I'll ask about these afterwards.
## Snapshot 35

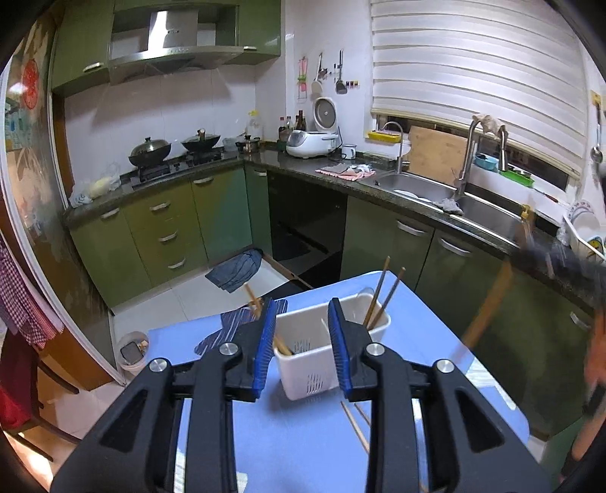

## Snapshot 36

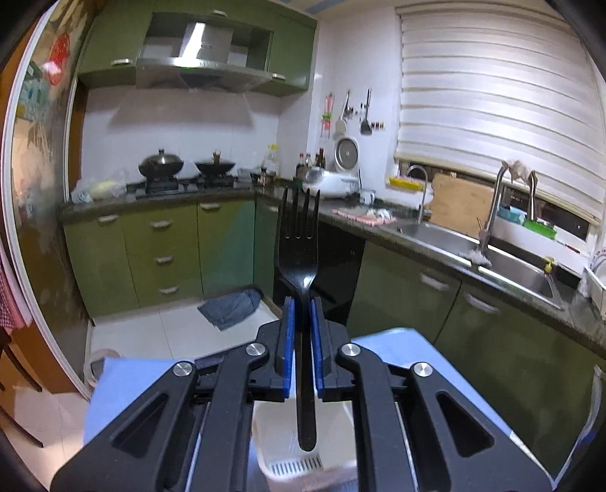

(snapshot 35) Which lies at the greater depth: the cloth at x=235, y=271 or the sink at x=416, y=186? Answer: cloth
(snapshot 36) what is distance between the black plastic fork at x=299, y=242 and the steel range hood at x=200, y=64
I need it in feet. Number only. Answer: 5.1
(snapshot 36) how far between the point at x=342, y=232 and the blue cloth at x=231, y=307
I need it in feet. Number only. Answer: 3.4
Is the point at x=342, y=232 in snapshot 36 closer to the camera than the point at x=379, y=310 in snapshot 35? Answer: no
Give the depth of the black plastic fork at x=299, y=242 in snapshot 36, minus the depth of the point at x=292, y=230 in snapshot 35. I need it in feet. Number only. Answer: -4.2
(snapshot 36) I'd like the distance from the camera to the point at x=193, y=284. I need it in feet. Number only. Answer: 4.8
